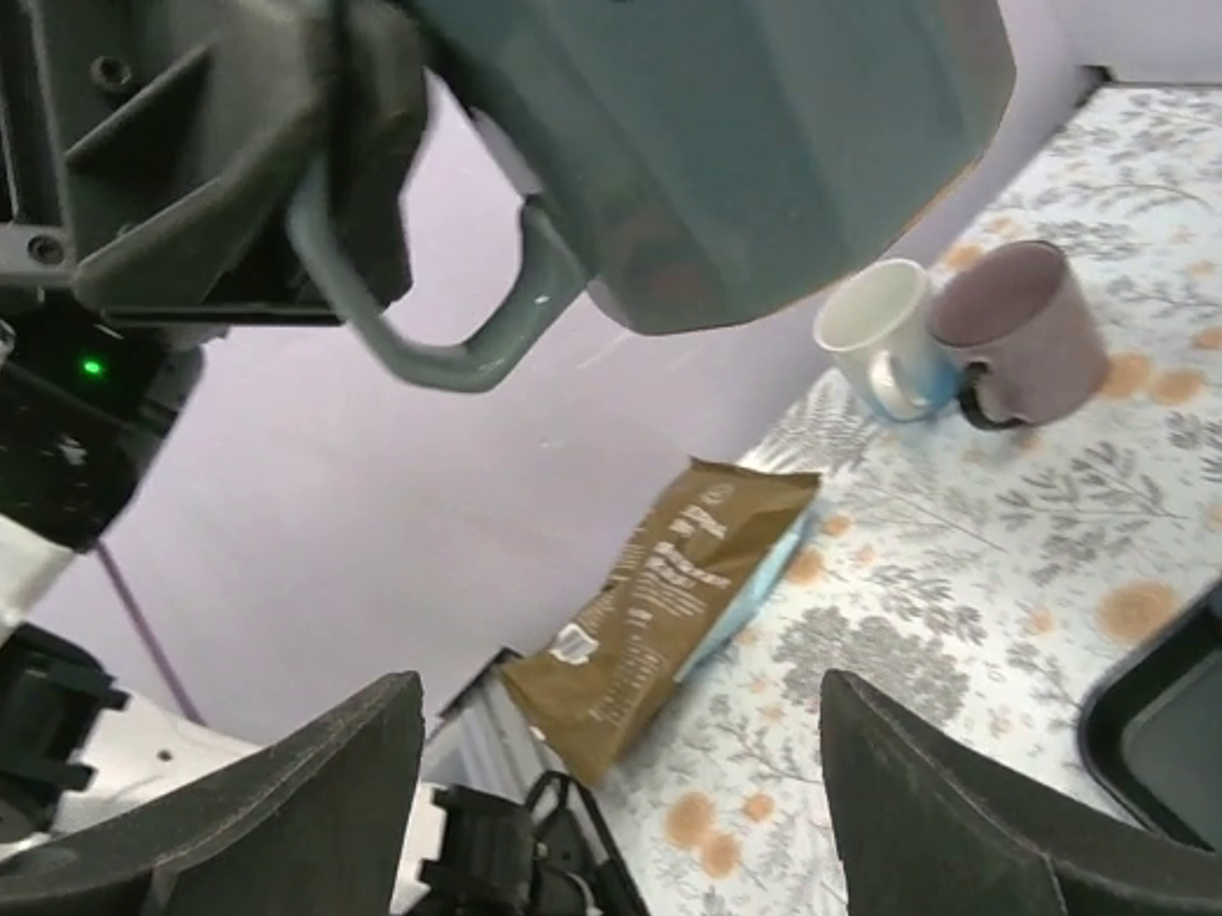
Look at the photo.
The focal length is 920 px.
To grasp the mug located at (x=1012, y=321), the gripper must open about 8.6cm.
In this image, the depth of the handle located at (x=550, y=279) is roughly 14.9cm.
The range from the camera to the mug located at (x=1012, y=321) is 56.6cm.
